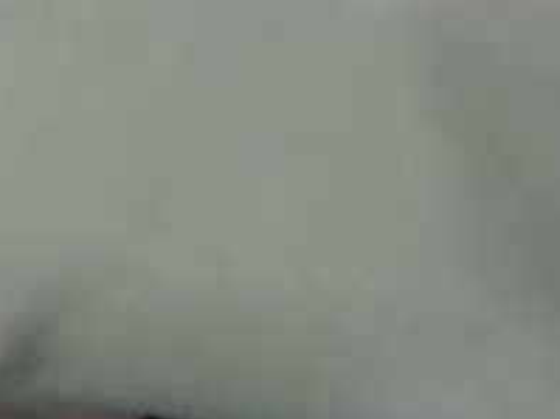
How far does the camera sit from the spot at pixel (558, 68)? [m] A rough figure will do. 0.16 m
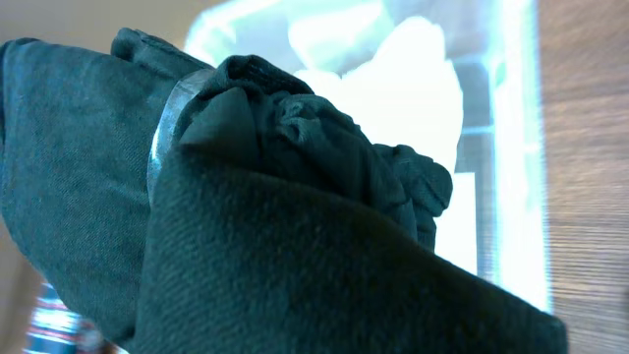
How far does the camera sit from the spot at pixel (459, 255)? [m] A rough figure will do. 0.27 m
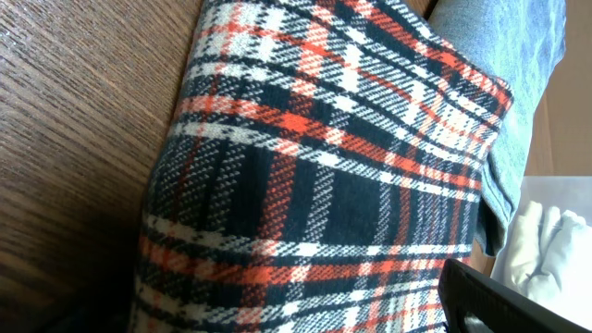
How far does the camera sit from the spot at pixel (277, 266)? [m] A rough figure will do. 0.08 m
